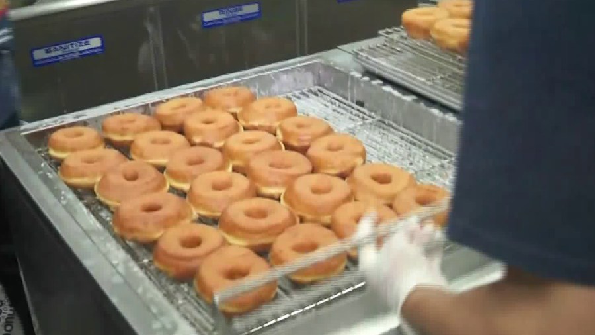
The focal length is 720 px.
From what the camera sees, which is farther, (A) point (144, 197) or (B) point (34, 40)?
(B) point (34, 40)

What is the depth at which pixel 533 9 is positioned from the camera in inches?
23.9

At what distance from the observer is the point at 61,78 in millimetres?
1862

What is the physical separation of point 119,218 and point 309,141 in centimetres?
44

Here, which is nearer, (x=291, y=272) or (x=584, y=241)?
(x=584, y=241)

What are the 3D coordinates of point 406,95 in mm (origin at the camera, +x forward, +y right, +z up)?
(1542, 234, 153)

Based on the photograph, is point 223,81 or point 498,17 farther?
point 223,81

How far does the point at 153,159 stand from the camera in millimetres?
1393

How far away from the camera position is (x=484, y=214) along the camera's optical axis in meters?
0.68

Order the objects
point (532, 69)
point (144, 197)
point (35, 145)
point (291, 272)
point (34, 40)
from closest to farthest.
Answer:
1. point (532, 69)
2. point (291, 272)
3. point (144, 197)
4. point (35, 145)
5. point (34, 40)

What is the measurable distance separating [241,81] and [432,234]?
0.87m

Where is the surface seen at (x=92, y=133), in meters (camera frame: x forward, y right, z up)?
(1.45, -0.41, 0.07)

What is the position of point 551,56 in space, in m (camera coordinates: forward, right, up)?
(0.61, 0.22, 0.09)

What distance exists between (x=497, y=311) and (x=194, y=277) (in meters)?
0.51

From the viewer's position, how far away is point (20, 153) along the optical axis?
1379mm

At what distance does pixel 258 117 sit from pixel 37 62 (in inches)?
25.7

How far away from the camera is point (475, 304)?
0.72 meters

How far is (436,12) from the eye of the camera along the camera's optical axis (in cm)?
170

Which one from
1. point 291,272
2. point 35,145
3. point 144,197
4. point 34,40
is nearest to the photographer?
point 291,272

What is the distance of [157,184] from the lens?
50.9 inches

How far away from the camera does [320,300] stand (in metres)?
1.01

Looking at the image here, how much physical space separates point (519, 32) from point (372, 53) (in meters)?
1.07

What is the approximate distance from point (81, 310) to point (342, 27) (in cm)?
147
